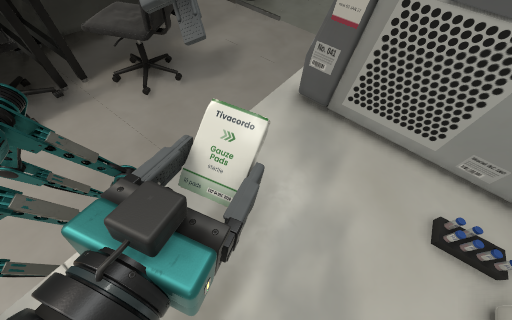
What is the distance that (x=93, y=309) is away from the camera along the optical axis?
96 mm

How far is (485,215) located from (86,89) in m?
2.309

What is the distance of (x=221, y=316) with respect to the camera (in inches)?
11.76

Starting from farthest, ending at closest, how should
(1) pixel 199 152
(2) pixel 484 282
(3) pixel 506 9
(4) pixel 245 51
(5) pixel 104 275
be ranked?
(4) pixel 245 51 > (2) pixel 484 282 > (3) pixel 506 9 > (1) pixel 199 152 > (5) pixel 104 275

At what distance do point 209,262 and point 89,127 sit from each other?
1.752m

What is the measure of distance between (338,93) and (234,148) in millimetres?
417

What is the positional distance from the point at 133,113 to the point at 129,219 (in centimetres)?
171.4

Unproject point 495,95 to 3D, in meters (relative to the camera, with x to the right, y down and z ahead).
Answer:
(0.417, -0.112, 0.360)

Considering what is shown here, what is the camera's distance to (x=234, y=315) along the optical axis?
11.85 inches

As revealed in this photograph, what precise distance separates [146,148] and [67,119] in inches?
25.03

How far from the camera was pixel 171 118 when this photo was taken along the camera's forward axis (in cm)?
156.5

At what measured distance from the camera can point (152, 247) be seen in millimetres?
115

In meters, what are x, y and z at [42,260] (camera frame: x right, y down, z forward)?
(-0.995, 0.468, 0.965)

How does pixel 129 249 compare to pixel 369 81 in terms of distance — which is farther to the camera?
pixel 369 81

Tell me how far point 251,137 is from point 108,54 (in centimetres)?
242.9

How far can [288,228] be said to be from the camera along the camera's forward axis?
38.3 cm

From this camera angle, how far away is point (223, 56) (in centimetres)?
214.1

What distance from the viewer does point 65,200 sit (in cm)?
113.4

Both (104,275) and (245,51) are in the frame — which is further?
(245,51)

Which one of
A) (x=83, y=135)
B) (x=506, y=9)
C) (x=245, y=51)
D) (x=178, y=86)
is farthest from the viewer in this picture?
(x=245, y=51)

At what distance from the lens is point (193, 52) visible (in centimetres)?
212.8

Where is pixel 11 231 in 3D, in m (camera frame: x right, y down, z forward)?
(-1.205, 0.353, 1.021)

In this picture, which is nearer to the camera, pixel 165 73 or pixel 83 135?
pixel 83 135
